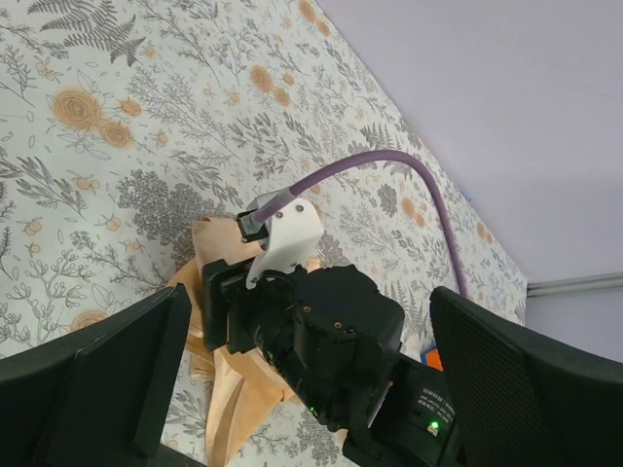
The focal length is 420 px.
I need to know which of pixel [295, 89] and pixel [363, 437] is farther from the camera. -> Pixel [295, 89].
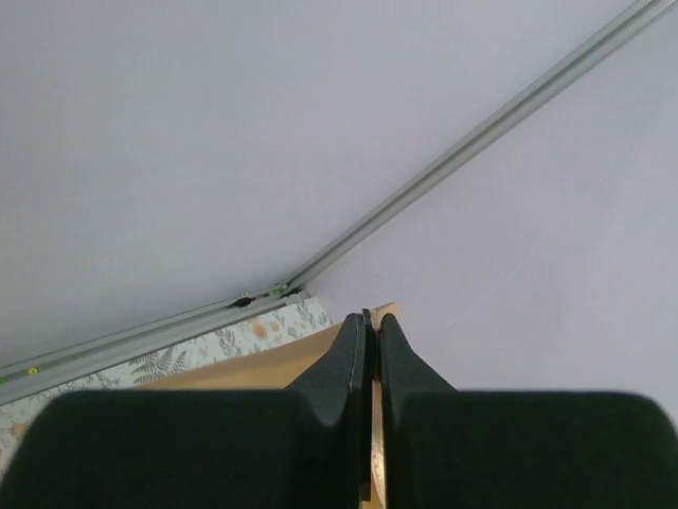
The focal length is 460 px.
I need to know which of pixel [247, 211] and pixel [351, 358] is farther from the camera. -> Pixel [247, 211].
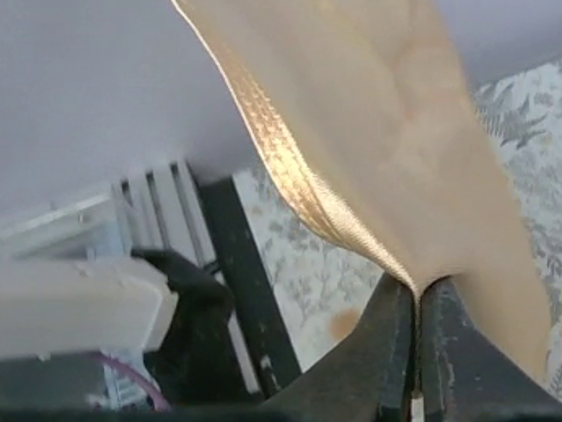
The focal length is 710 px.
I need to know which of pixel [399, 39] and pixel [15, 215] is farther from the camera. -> Pixel [15, 215].
